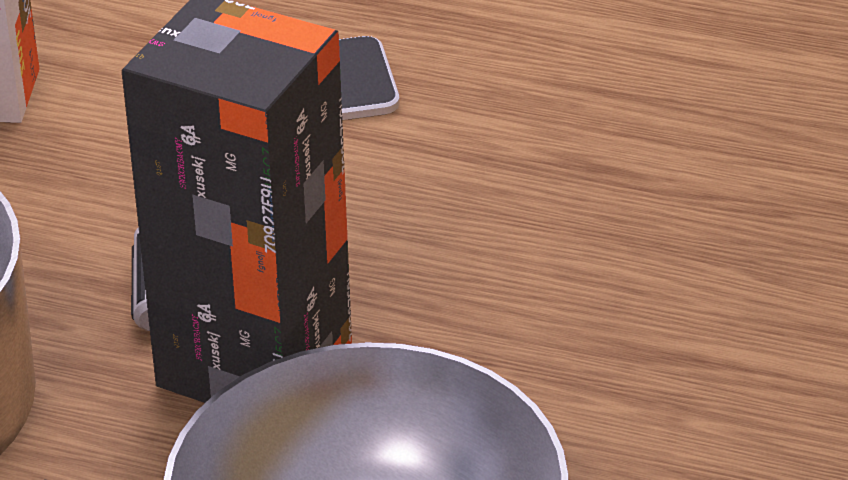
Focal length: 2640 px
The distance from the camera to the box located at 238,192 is 1.23 metres.
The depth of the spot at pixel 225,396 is 1.26 metres.
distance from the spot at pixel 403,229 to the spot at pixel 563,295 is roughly 0.10 metres
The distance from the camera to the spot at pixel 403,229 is 1.44 metres.
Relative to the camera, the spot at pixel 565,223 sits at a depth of 1.44 metres.
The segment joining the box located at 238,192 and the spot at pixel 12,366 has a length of 0.16 metres.
